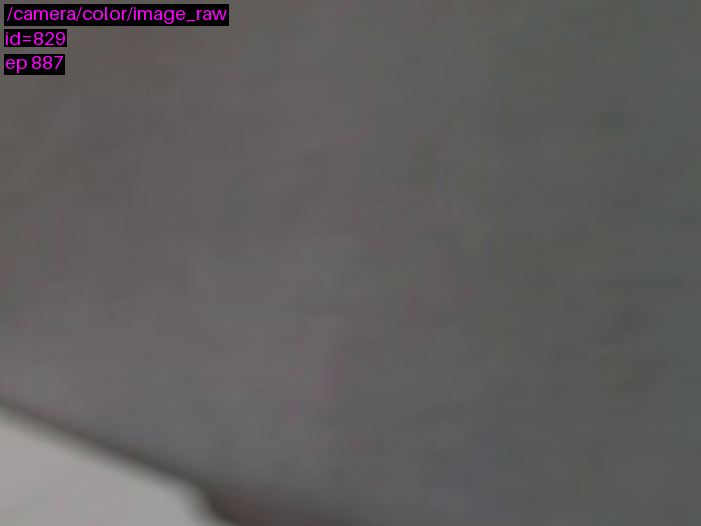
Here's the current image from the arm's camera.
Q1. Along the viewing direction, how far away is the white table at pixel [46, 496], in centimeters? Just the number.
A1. 63.0

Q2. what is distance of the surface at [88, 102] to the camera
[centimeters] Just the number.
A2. 50.5

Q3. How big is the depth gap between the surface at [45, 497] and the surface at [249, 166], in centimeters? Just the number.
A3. 17.7

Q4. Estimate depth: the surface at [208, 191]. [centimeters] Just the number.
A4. 47.5

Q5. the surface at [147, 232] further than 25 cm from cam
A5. yes

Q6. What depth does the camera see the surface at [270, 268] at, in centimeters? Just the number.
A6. 47.0

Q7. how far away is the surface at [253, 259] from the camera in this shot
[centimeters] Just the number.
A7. 47.5

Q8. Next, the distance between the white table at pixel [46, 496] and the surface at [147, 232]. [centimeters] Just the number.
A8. 27.2

